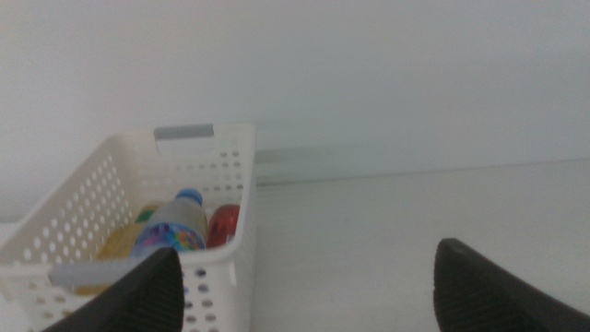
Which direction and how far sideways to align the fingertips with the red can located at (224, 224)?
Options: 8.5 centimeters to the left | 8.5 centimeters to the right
8.5 centimeters to the left
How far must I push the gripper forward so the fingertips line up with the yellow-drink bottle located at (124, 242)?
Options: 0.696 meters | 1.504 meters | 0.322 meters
0.322 meters
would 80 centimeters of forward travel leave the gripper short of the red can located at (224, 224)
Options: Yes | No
No
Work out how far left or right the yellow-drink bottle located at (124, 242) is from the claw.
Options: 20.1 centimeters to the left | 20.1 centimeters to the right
20.1 centimeters to the left
